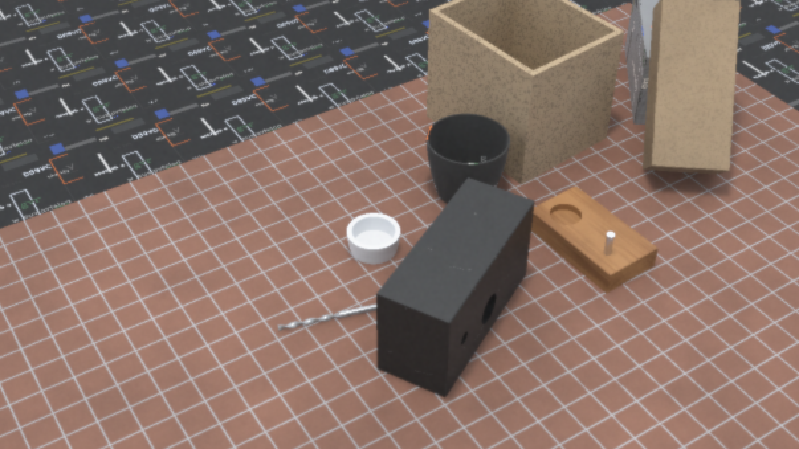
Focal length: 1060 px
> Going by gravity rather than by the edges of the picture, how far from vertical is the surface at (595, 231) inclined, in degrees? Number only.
90
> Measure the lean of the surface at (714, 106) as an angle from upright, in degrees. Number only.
43
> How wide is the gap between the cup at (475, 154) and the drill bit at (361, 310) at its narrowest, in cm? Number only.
9.0
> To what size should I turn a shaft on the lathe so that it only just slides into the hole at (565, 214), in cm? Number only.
1.9
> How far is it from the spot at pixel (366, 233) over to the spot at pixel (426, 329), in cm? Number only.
12.6
